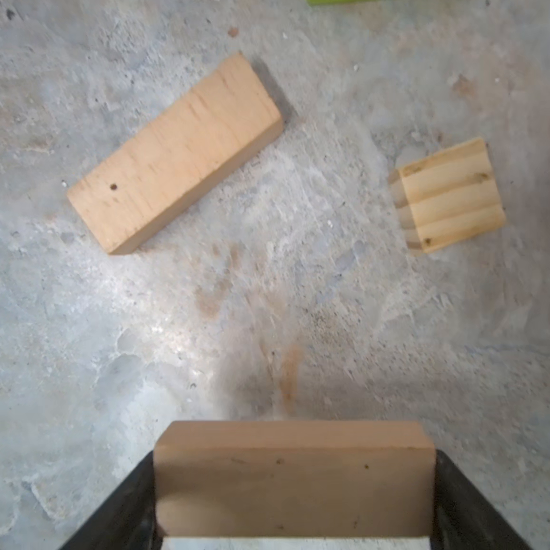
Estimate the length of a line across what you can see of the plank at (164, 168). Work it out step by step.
Real size ≈ 7.5 cm
Endpoints: (90, 230), (264, 87)
Size in the image = √((264 − 90)² + (230 − 87)²) = 225 px
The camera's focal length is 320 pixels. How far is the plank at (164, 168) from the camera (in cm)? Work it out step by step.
Distance = focal length × real size / size in the image = 320 × 7.5 / 225 = 10.7 cm
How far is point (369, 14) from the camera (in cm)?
11.8
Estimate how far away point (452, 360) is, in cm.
12.9
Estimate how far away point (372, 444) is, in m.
0.085
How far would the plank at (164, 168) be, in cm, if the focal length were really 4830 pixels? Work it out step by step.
Distance = focal length × real size / size in the image = 4830 × 7.5 / 225 = 161.0 cm
